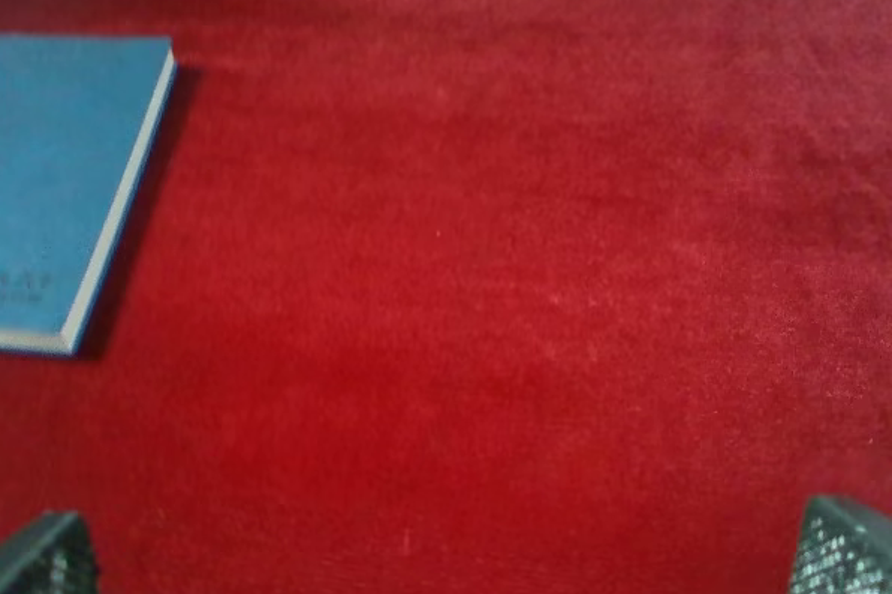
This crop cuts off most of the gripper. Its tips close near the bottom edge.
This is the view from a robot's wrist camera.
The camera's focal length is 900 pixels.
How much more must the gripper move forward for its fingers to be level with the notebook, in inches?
About 14.5 in
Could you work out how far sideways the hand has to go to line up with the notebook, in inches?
Left by 7.8 in
